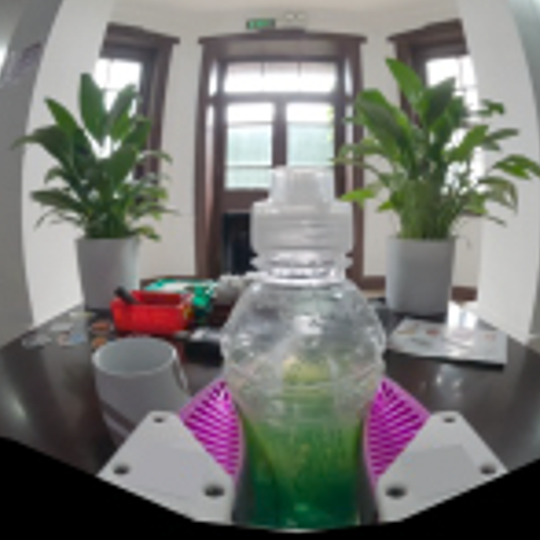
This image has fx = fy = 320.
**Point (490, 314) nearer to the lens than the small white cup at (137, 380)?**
no

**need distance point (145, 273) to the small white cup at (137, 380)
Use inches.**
149.8 inches

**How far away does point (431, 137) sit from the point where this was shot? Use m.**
0.619 metres

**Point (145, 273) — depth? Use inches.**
147.9 inches

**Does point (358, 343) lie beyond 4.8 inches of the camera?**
no

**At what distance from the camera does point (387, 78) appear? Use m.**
3.007 metres

